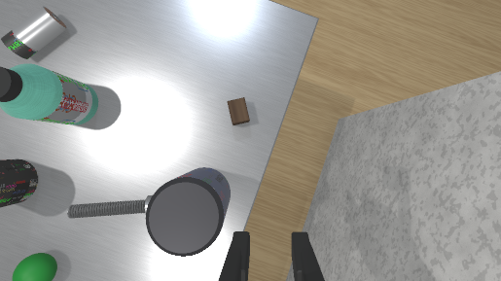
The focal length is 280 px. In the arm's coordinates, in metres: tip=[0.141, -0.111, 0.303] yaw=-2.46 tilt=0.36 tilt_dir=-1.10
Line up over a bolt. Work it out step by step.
Bolt: pixel (108, 208)
Where the gripper would land: (256, 188)
Offset right in the picture ≈ -0.174 m
Offset up in the picture ≈ -0.020 m
Picture right, in the arm's axes = (cos(yaw), sin(yaw)) = (cos(-2.46), sin(-2.46)) = (-0.777, -0.630)
Picture up, in the arm's axes = (-sin(yaw), cos(yaw)) = (0.630, -0.777)
Move = offset right × picture right + offset up × picture up = -0.174 × (-0.777, -0.630) + (-0.020) × (0.630, -0.777) = (0.123, 0.125) m
New position = tip + move = (0.141, -0.111) + (0.123, 0.125) = (0.264, 0.014) m
Distance to move = √(0.123² + 0.125²) = 0.175 m
Lined up before moving (within 0.02 m)? 0.175 ≥ 0.02, so no
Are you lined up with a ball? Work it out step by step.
Ball: pixel (34, 272)
Where the gripper would land: (256, 188)
Offset right in the picture ≈ -0.240 m
Offset up in the picture ≈ -0.082 m
Picture right, in the arm's axes = (cos(yaw), sin(yaw)) = (cos(-2.46), sin(-2.46)) = (-0.777, -0.630)
Picture up, in the arm's axes = (-sin(yaw), cos(yaw)) = (0.630, -0.777)
Move = offset right × picture right + offset up × picture up = -0.240 × (-0.777, -0.630) + (-0.082) × (0.630, -0.777) = (0.135, 0.215) m
New position = tip + move = (0.141, -0.111) + (0.135, 0.215) = (0.276, 0.104) m
Distance to move = √(0.135² + 0.215²) = 0.254 m
Lined up (within 0.02 m)? 0.254 ≥ 0.02, so no
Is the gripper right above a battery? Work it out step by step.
Battery: pixel (34, 33)
Where the gripper would land: (256, 188)
Offset right in the picture ≈ -0.265 m
Offset up in the picture ≈ 0.187 m
Picture right, in the arm's axes = (cos(yaw), sin(yaw)) = (cos(-2.46), sin(-2.46)) = (-0.777, -0.630)
Picture up, in the arm's axes = (-sin(yaw), cos(yaw)) = (0.630, -0.777)
Move = offset right × picture right + offset up × picture up = -0.265 × (-0.777, -0.630) + 0.187 × (0.630, -0.777) = (0.324, 0.022) m
New position = tip + move = (0.141, -0.111) + (0.324, 0.022) = (0.465, -0.089) m
Distance to move = √(0.324² + 0.022²) = 0.325 m
Lined up (within 0.02 m)? 0.325 ≥ 0.02, so no
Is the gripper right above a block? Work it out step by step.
Block: pixel (238, 111)
Where the gripper would land: (256, 188)
Offset right in the picture ≈ -0.022 m
Offset up in the picture ≈ 0.095 m
Picture right, in the arm's axes = (cos(yaw), sin(yaw)) = (cos(-2.46), sin(-2.46)) = (-0.777, -0.630)
Picture up, in the arm's axes = (-sin(yaw), cos(yaw)) = (0.630, -0.777)
Move = offset right × picture right + offset up × picture up = -0.022 × (-0.777, -0.630) + 0.095 × (0.630, -0.777) = (0.077, -0.060) m
New position = tip + move = (0.141, -0.111) + (0.077, -0.060) = (0.218, -0.171) m
Distance to move = √(0.077² + (-0.060)²) = 0.098 m
Lined up (within 0.02 m)? 0.098 ≥ 0.02, so no
